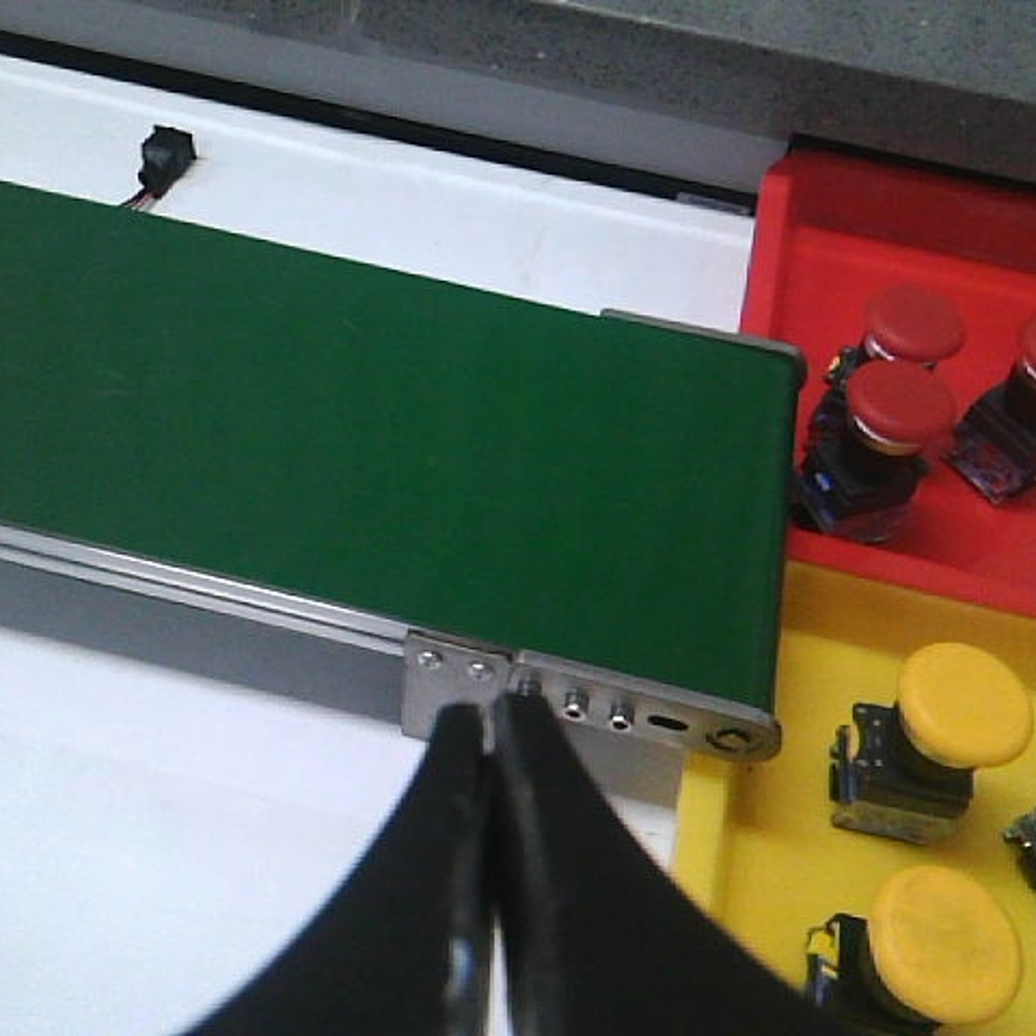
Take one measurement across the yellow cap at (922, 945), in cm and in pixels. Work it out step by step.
Real span ~ 3.6 cm
Edges: (870, 945), (1019, 945)
Span in the image = 1019 - 870 = 149 px
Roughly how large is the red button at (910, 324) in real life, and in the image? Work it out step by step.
Real span ~ 3.5 cm
Edges: (866, 324), (961, 324)
Span in the image = 961 - 866 = 95 px
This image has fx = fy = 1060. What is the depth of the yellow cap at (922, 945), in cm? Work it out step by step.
Depth = focal length * real span / span in the image = 1060 * 3.6 / 149 = 25.6 cm
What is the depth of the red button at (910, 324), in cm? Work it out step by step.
Depth = focal length * real span / span in the image = 1060 * 3.5 / 95 = 39.1 cm
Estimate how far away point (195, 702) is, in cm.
37.1
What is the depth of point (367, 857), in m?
0.082
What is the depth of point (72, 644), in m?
0.382
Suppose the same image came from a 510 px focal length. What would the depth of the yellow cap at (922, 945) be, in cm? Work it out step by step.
Depth = focal length * real span / span in the image = 510 * 3.6 / 149 = 12.3 cm
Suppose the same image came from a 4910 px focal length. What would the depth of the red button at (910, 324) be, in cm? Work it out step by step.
Depth = focal length * real span / span in the image = 4910 * 3.5 / 95 = 180.9 cm
